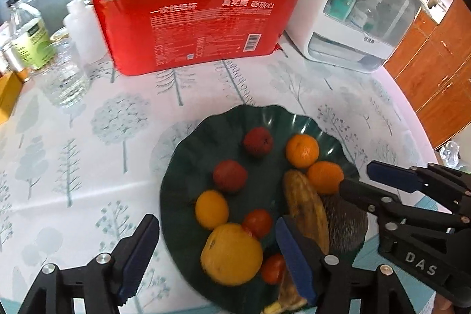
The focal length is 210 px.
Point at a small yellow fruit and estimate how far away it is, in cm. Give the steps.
Position in the image: (211, 209)
Opposite edges: (195, 216), (226, 202)
Size in pixels = sqrt((226 - 195)**2 + (216 - 202)**2) = 34 px
Real size ~ 3.3 cm
Depth = focal length * real size / size in pixels = 210 * 3.3 / 34 = 20.4 cm
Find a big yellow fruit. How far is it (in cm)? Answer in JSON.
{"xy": [231, 254], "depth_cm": 15.1}
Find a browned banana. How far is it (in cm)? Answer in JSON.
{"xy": [306, 207], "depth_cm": 16.6}
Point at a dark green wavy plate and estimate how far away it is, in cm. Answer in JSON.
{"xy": [183, 153], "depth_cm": 21.1}
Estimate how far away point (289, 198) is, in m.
0.188
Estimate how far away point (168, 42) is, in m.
0.234
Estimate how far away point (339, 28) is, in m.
0.240
